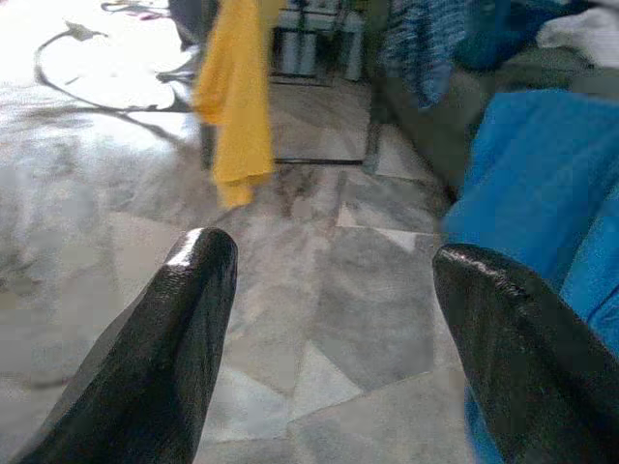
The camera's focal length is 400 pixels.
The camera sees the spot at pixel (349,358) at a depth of eight hundred seventy-eight millimetres.
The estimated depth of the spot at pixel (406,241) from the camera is one thousand one hundred eighty-one millimetres.
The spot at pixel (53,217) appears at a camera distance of one thousand twenty-four millimetres.
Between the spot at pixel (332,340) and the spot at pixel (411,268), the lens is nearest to the spot at pixel (332,340).
